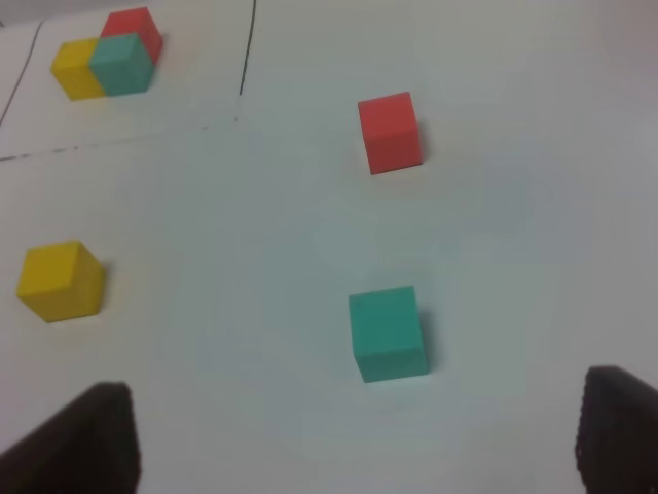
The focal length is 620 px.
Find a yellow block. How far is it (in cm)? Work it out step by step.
Position in the image: (72, 71)
Edge pixels: (72, 41), (80, 99)
Apparent size = sqrt((80 - 72)^2 + (99 - 41)^2) = 59 px
True size: about 5.4 cm
Distance from the camera = focal length * true size / apparent size = 620 * 5.4 / 59 = 56.7 cm
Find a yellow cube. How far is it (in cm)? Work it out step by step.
Position in the image: (63, 278)
Edge pixels: (54, 244), (66, 318)
Apparent size = sqrt((66 - 54)^2 + (318 - 244)^2) = 75 px
True size: about 5.2 cm
Distance from the camera = focal length * true size / apparent size = 620 * 5.2 / 75 = 43.0 cm
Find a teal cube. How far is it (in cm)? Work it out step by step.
Position in the image: (387, 334)
Edge pixels: (380, 291), (393, 378)
Apparent size = sqrt((393 - 380)^2 + (378 - 291)^2) = 88 px
True size: about 5.1 cm
Distance from the camera = focal length * true size / apparent size = 620 * 5.1 / 88 = 35.9 cm
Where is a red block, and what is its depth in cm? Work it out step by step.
Position in the image: (389, 126)
Edge pixels: (383, 97), (398, 168)
Apparent size = sqrt((398 - 383)^2 + (168 - 97)^2) = 73 px
True size: about 5.5 cm
Distance from the camera = focal length * true size / apparent size = 620 * 5.5 / 73 = 46.7 cm
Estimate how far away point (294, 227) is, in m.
0.455
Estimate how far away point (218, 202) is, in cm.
48.5
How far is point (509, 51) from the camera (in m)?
0.535
